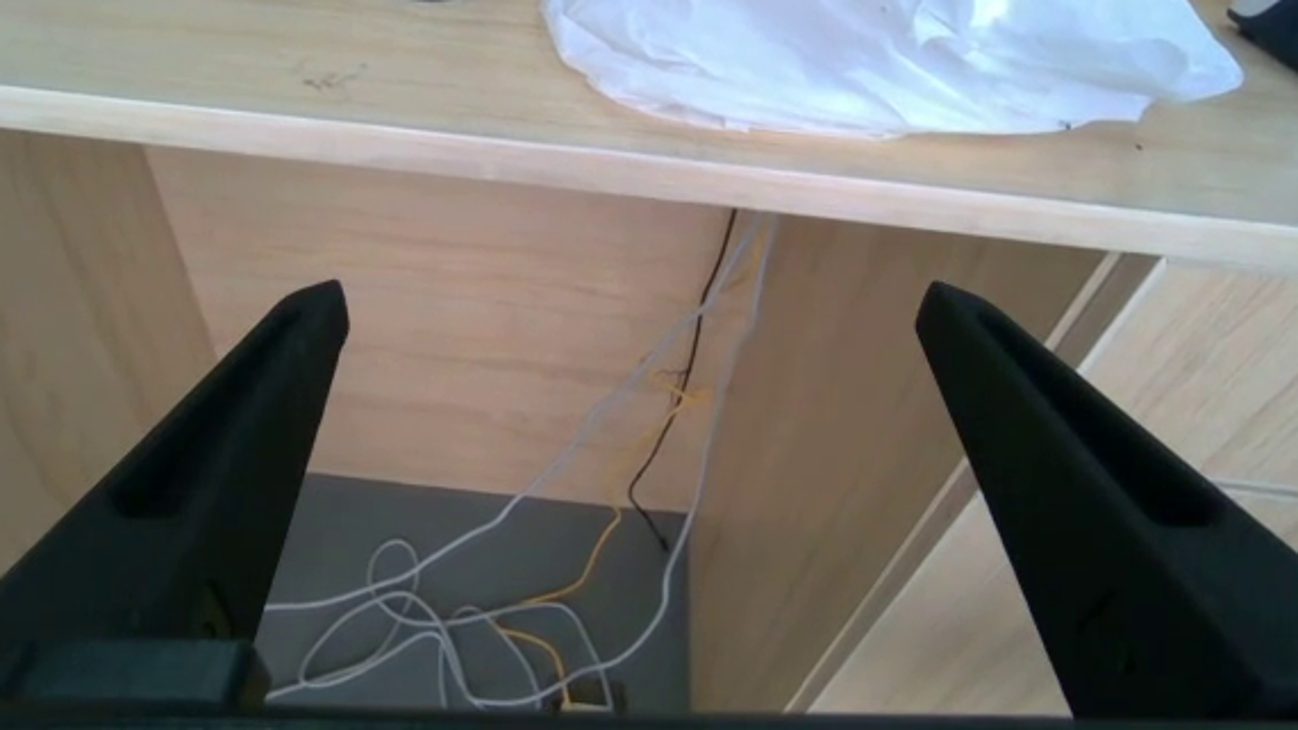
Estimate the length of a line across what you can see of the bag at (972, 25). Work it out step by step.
Physical size ≈ 23.4 cm
Edge pixels: (548, 25), (1205, 25)
Size in the image = 1205 − 548 = 657 px
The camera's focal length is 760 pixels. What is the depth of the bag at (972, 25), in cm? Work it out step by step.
Depth = focal length × physical size ÷ size in the image = 760 × 23.4 ÷ 657 = 27.1 cm
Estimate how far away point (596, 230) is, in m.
0.869
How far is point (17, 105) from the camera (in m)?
0.275
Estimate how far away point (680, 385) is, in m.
1.008
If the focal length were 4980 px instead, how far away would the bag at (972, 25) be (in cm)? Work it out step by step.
Depth = focal length × physical size ÷ size in the image = 4980 × 23.4 ÷ 657 = 177.4 cm
